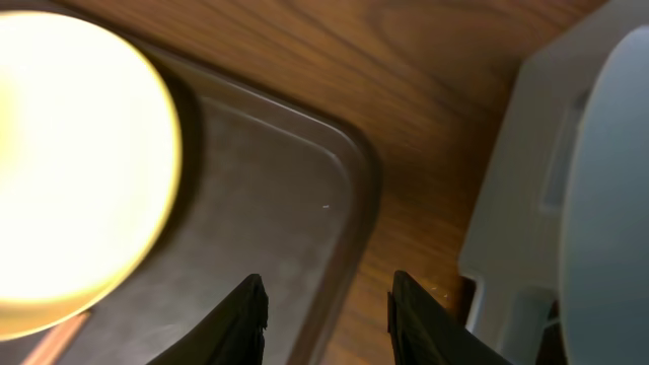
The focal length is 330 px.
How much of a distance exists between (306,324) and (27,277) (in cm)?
16.4

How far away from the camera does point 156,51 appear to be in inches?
8.58

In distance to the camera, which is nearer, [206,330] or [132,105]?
[206,330]

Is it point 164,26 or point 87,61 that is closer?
point 87,61

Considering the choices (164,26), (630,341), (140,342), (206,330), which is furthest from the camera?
(164,26)

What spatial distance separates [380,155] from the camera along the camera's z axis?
8.38 inches

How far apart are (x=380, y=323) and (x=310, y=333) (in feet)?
0.137

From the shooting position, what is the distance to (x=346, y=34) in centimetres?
22.7

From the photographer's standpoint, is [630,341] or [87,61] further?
[87,61]

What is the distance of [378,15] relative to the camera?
23.1 cm

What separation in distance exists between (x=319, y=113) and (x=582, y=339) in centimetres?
17.1

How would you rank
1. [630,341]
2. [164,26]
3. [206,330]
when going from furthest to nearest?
1. [164,26]
2. [630,341]
3. [206,330]

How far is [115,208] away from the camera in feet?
0.646

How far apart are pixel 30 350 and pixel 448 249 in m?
0.250

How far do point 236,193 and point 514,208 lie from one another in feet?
0.525

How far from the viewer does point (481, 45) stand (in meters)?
0.230

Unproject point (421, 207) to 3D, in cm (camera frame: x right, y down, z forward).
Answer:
(6.3, 1.7, 20.8)

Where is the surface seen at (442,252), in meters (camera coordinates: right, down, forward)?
(0.075, 0.045, 0.204)

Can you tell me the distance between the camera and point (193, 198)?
0.203 m

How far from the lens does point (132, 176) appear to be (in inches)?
7.86

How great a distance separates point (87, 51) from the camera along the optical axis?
0.199 meters

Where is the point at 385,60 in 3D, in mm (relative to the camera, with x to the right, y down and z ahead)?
(44, -83, 225)

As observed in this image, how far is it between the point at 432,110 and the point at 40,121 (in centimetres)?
25.2
